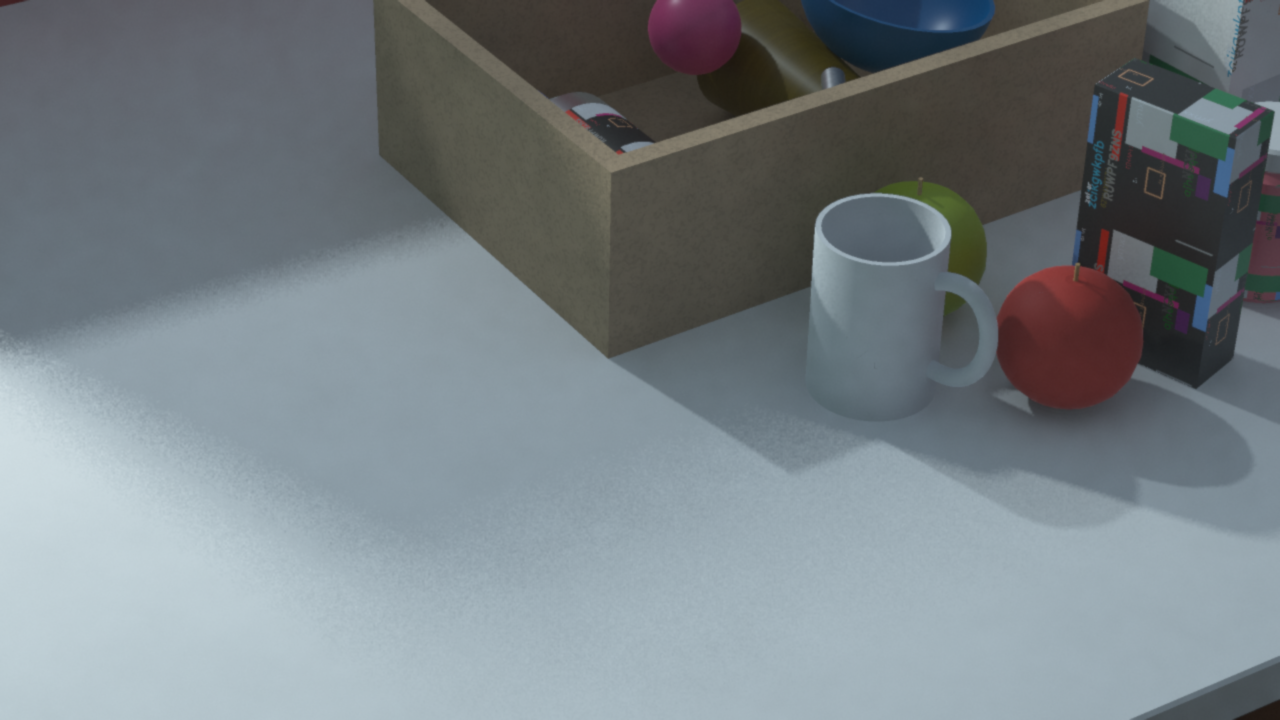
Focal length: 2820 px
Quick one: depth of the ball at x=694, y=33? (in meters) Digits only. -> 1.69
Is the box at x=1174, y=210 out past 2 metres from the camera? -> No
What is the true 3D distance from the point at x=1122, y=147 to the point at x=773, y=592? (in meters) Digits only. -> 0.32
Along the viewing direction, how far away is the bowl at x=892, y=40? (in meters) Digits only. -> 1.67
